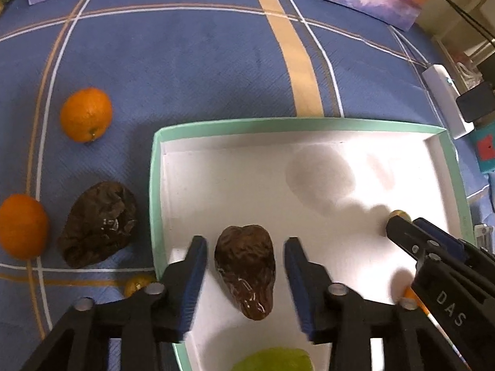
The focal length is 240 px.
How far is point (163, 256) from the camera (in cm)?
11.2
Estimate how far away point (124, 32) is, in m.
0.164
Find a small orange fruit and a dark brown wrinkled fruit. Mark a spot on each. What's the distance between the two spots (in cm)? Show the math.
Small orange fruit: pixel (85, 113), depth ≈ 11.5 cm
Dark brown wrinkled fruit: pixel (244, 252), depth ≈ 10.9 cm
Gap in the image plane ≈ 11.5 cm
Depth gap = 11.5 - 10.9 = 0.6 cm
Distance = √(gap in the image plane² + depth gap²) = √(11.5² + 0.6²) = 11.5 cm
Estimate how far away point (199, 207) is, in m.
0.142
